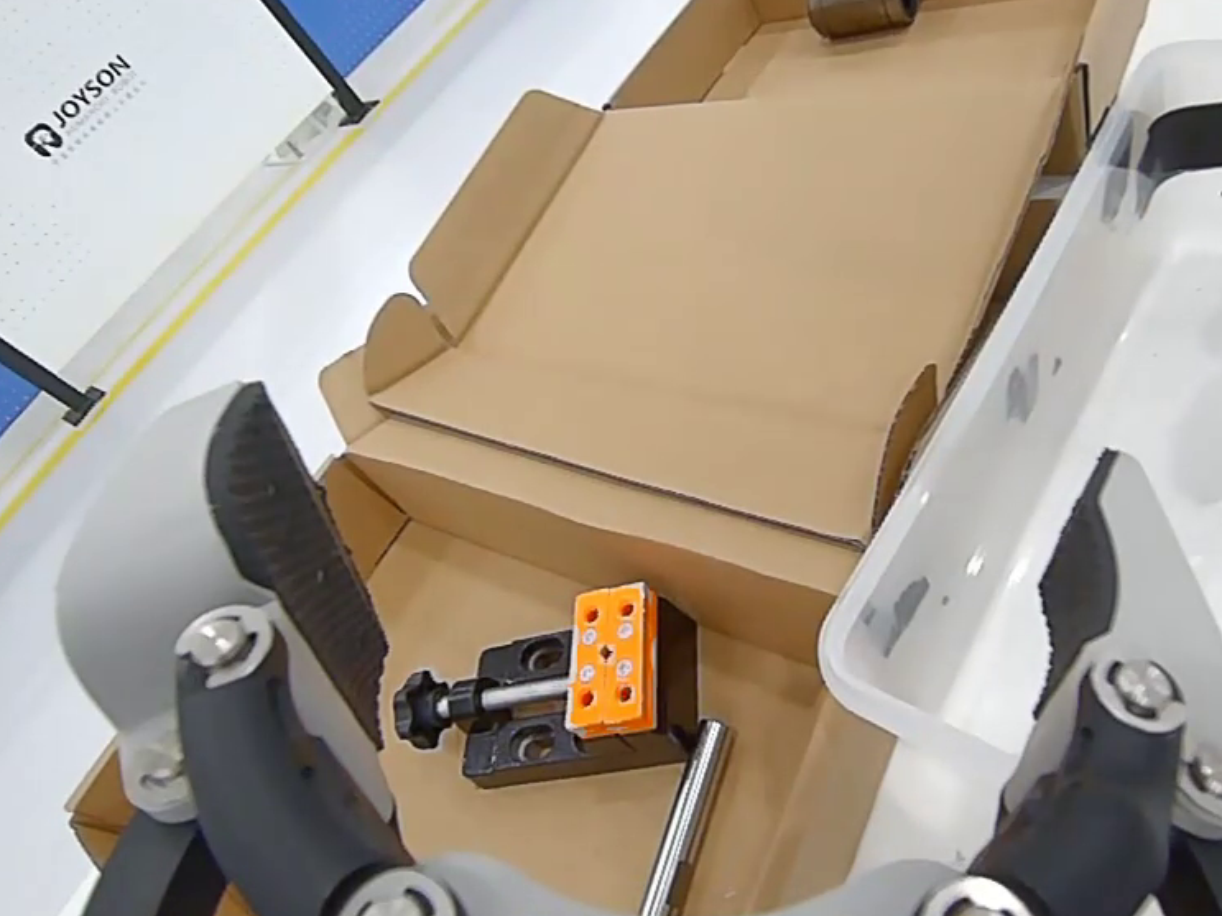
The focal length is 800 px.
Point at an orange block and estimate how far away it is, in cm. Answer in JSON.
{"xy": [617, 624], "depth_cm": 31.4}
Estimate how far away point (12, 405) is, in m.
2.272
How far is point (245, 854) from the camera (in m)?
0.068
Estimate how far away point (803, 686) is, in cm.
32.0
